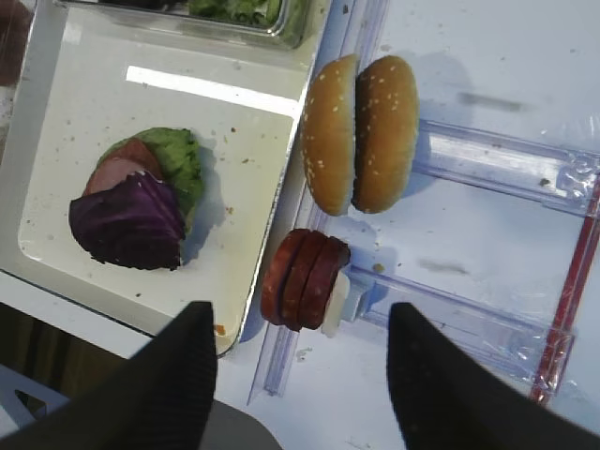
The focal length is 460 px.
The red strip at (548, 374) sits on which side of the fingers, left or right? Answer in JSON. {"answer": "right"}
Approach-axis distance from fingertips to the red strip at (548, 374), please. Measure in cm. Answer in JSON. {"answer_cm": 12.7}
